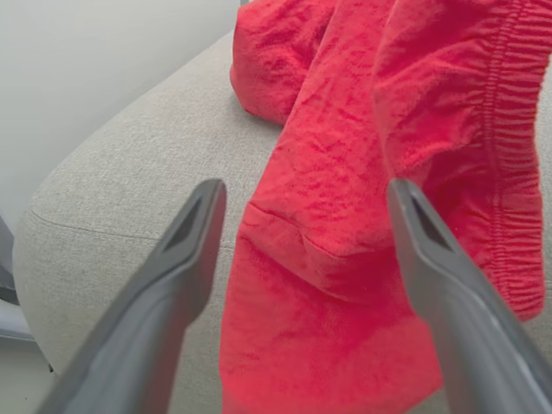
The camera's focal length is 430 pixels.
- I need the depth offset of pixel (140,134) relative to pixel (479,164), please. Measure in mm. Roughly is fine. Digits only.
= 281
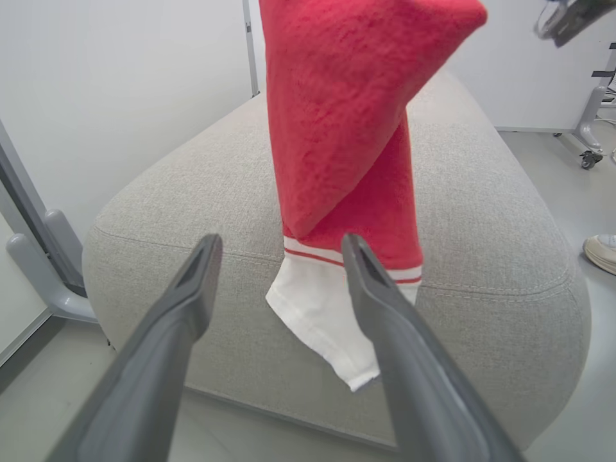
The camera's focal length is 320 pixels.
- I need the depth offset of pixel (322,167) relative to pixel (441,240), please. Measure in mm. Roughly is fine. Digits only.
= -121
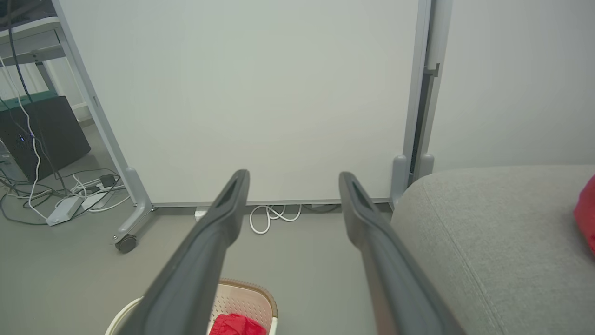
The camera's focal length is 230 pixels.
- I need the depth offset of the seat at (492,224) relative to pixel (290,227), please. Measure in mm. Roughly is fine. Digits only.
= -542
